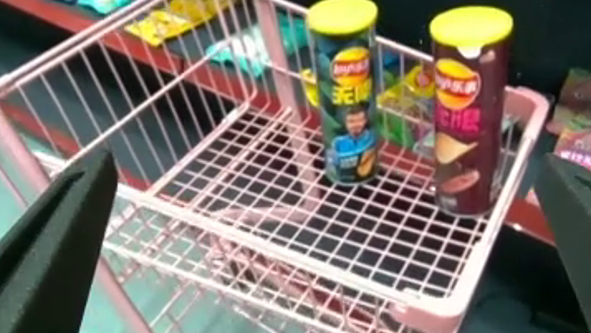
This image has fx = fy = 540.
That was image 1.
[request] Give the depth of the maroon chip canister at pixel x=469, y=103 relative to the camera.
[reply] It's 496 millimeters away.
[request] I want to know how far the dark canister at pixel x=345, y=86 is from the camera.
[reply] Somewhere near 564 millimeters.
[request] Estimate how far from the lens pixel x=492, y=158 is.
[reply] Looks like 537 millimeters.
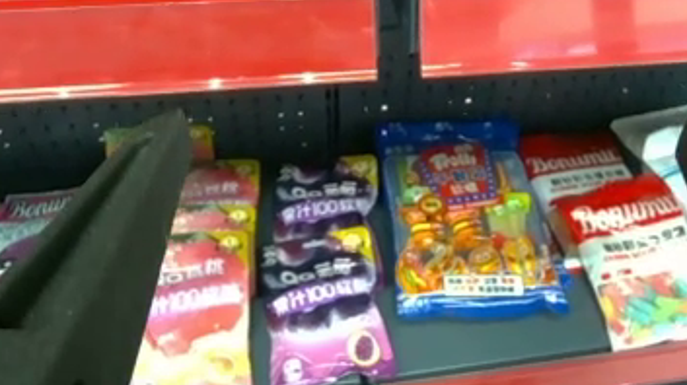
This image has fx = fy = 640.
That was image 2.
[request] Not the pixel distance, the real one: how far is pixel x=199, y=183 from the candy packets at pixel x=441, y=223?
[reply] That's roughly 260 millimeters.
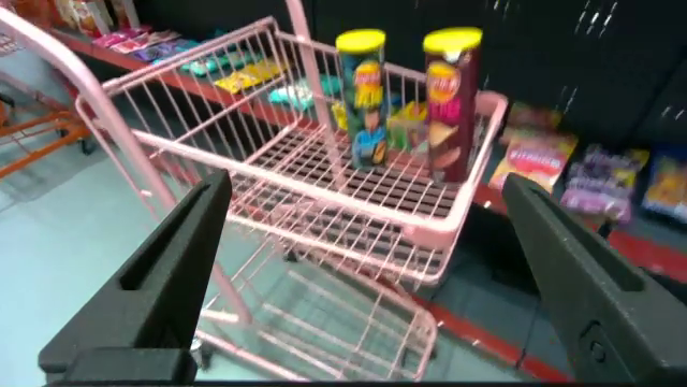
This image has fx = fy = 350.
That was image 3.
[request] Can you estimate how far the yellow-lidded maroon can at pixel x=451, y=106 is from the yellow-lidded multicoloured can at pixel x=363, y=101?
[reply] Roughly 130 millimeters in a straight line.
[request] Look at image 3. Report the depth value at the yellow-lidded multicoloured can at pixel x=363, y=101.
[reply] It's 514 millimeters away.
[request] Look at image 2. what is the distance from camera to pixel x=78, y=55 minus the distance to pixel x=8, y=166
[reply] That's about -462 millimeters.
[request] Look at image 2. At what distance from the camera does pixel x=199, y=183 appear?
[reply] About 687 millimeters from the camera.
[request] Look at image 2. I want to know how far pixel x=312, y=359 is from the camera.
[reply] 569 millimeters or so.
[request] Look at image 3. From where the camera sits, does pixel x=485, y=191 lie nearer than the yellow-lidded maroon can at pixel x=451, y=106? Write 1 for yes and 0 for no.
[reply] 0
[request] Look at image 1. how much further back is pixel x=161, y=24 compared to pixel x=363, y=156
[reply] 476 millimeters farther.
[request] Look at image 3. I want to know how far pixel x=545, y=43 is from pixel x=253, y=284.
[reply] 1007 millimeters
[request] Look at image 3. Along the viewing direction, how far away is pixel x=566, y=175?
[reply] 710 millimeters from the camera.
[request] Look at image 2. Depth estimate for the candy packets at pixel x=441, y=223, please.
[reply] About 632 millimeters from the camera.
